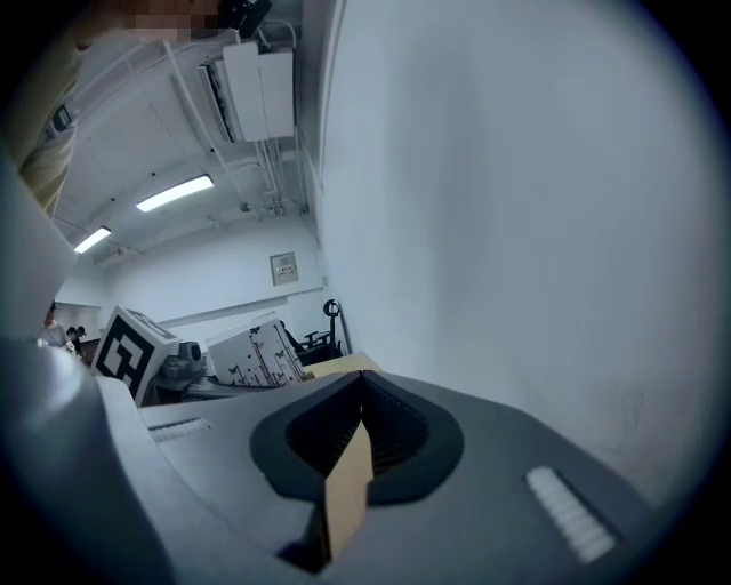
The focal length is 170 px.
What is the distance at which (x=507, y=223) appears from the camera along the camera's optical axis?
156 millimetres

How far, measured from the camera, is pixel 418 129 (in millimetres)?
238

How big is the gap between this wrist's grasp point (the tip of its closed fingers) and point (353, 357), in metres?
0.927

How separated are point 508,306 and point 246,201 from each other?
125.92 inches

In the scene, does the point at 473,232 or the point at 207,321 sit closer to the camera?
the point at 473,232

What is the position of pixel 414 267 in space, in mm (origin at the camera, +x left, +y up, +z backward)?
(-114, 41, -365)

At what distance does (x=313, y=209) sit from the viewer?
2959 millimetres

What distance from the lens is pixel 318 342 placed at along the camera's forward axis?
2121 millimetres

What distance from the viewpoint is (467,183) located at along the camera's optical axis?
19.2 centimetres

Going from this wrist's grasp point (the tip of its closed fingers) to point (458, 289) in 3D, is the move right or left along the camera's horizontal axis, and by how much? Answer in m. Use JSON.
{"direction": "right", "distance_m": 0.161}

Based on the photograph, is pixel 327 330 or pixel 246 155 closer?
pixel 246 155

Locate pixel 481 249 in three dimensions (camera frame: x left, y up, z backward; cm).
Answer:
(-15.9, 4.9, -19.9)

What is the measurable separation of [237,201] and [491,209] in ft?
11.627

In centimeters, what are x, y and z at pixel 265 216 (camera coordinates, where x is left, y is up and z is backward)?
(184.2, 135.1, -295.7)

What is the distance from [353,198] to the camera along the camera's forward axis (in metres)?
0.671

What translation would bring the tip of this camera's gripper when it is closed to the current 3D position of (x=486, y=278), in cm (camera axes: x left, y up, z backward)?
(-17.2, 6.4, -9.4)

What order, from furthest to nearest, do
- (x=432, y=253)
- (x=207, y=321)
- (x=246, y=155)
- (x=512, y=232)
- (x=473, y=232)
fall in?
(x=207, y=321) → (x=246, y=155) → (x=432, y=253) → (x=473, y=232) → (x=512, y=232)

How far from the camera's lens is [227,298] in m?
2.663

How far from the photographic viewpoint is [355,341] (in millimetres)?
1297

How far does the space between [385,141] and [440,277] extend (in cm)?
34.9

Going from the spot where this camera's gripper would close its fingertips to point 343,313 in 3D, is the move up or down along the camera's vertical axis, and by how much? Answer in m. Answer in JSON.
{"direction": "down", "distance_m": 0.215}

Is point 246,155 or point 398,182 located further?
point 246,155

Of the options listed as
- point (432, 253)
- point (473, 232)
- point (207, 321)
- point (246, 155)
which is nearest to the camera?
point (473, 232)

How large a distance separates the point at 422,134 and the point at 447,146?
71mm

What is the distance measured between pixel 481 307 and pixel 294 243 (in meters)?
3.277

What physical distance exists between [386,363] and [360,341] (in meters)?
0.480

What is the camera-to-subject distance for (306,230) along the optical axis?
3129 millimetres
